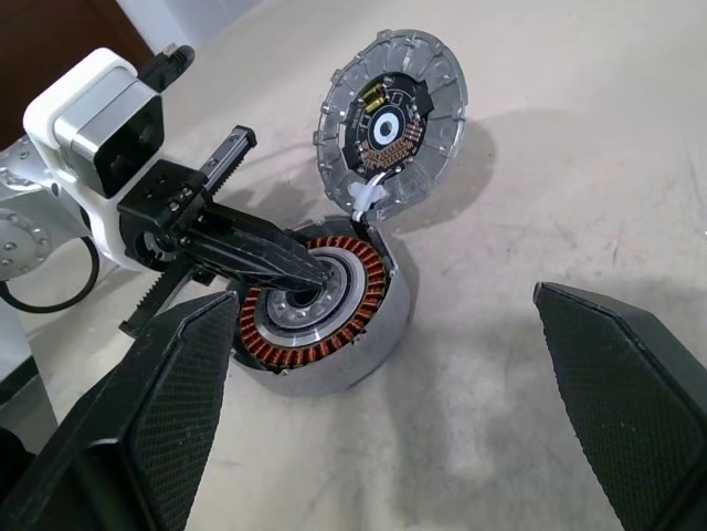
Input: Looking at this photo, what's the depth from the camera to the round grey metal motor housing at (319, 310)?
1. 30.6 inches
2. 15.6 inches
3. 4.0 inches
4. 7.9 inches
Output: 4
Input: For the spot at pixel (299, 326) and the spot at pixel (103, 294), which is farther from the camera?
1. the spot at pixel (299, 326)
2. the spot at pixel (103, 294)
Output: 2
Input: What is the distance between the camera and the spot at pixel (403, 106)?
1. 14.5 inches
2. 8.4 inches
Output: 2
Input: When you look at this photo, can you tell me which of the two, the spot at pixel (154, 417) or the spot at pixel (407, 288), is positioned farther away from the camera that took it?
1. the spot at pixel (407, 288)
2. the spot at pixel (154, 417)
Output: 1
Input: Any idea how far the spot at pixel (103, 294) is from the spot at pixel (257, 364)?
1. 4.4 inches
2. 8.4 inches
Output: 2
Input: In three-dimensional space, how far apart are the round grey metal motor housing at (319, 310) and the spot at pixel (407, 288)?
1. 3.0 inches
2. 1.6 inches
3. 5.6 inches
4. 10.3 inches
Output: 2
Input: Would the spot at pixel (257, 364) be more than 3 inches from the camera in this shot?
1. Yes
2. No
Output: 1
